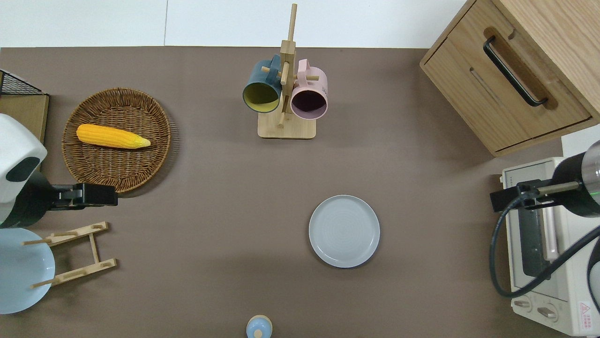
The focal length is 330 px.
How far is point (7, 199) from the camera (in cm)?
33.0
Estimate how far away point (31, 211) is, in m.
0.373
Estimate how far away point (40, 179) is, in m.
0.389
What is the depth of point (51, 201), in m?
0.397
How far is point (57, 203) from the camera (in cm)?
40.9
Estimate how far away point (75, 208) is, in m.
0.440
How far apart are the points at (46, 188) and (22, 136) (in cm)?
8.6
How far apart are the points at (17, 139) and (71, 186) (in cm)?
12.7
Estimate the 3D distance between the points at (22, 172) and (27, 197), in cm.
4.8
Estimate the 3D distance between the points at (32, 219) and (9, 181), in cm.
7.9
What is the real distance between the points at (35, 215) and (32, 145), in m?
0.104
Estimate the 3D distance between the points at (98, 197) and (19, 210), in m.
0.086
